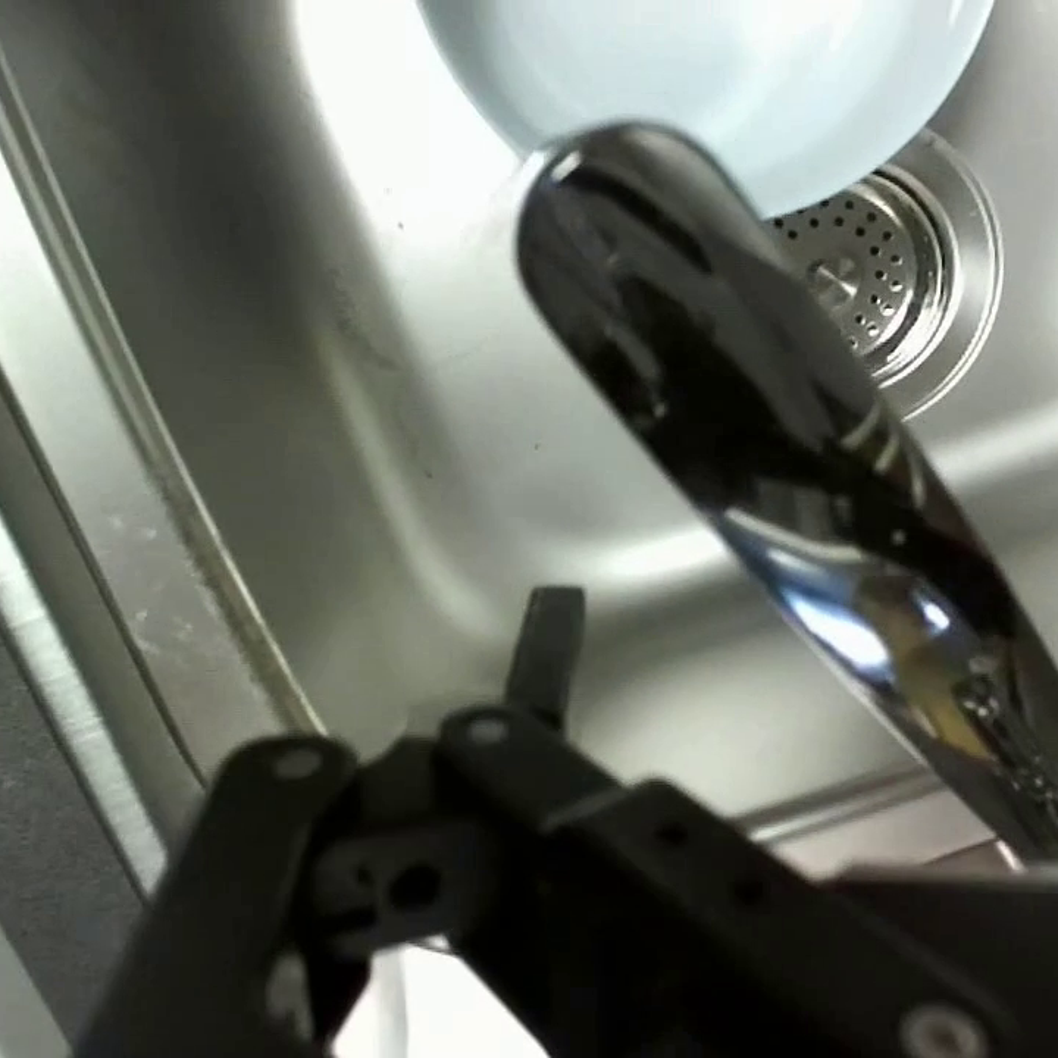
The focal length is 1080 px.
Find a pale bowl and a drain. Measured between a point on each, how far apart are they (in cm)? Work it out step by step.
Pale bowl: pixel (716, 75), depth ≈ 38.6 cm
Drain: pixel (867, 274), depth ≈ 41.9 cm
Gap across the image ≈ 8.8 cm
Depth gap = 41.9 - 38.6 = 3.3 cm
Straight-line distance = √(gap across the image² + depth gap²) = √(8.8² + 3.3²) = 9.4 cm
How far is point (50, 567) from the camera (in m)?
0.25
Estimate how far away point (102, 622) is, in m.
0.26
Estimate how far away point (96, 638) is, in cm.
26.1
